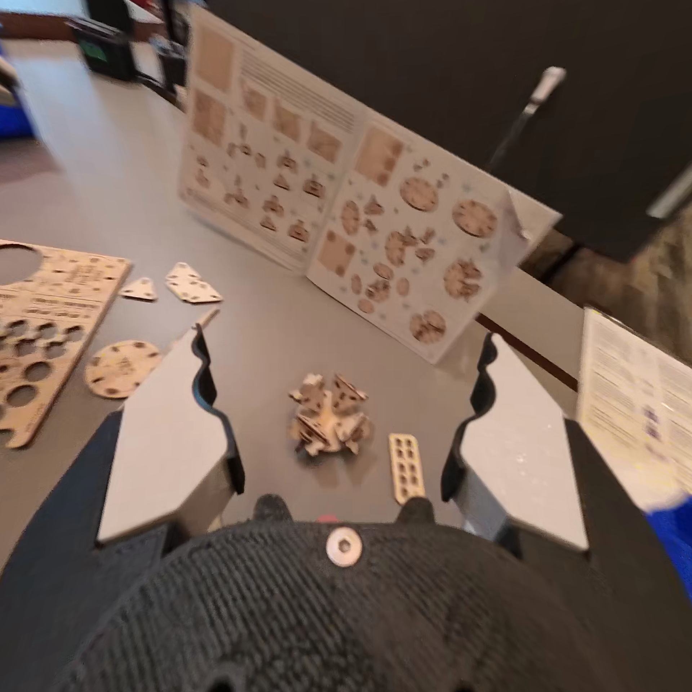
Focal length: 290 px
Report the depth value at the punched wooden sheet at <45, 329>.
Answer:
Approximately 9.4 inches
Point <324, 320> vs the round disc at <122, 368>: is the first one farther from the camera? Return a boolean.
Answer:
True
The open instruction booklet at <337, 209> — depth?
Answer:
Approximately 11.6 inches
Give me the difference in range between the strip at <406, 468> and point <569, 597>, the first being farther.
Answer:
Approximately 7.8 inches
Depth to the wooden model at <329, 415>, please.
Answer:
Approximately 9.8 inches
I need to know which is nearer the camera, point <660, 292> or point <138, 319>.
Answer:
Point <138, 319>
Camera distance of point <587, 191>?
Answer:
Approximately 9.0 inches
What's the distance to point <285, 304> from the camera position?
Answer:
Approximately 12.4 inches
